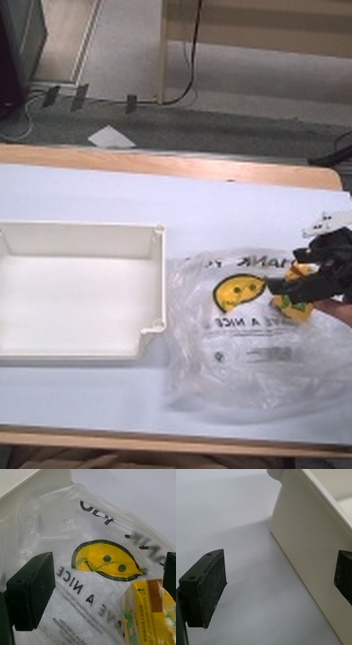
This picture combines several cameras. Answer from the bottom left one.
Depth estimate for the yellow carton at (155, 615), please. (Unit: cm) 11.1 cm
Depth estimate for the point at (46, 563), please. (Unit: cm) 9.0 cm
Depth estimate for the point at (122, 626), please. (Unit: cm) 20.9 cm
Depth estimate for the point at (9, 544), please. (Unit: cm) 22.6 cm
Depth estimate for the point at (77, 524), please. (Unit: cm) 26.2 cm
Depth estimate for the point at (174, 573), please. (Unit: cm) 8.5 cm
